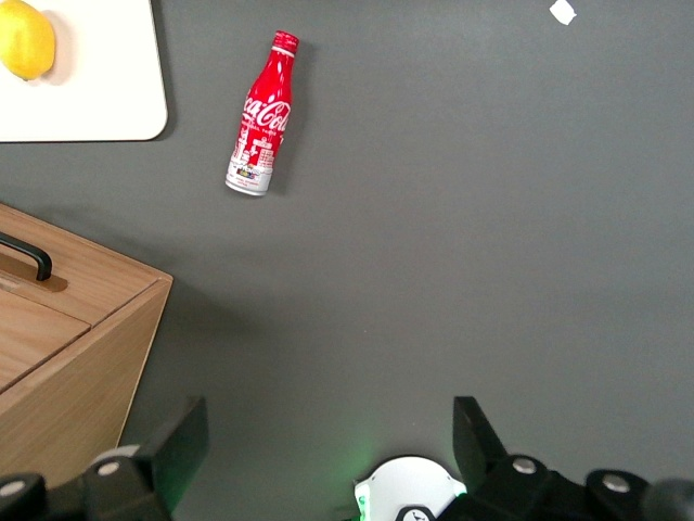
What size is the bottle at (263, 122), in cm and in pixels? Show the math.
Real size ≈ 18.5 cm
Endpoints: (245, 193), (286, 33)
Size in pixels = √((286 - 245)² + (193 - 33)²) = 165 px
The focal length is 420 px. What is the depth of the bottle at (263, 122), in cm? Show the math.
Distance = focal length · real size / size in pixels = 420 · 18.5 / 165 = 47.1 cm
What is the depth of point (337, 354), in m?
0.630
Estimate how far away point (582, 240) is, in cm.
56.3
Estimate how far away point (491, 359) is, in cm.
62.7
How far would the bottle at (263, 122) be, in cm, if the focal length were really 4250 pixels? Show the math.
Distance = focal length · real size / size in pixels = 4250 · 18.5 / 165 = 476.5 cm
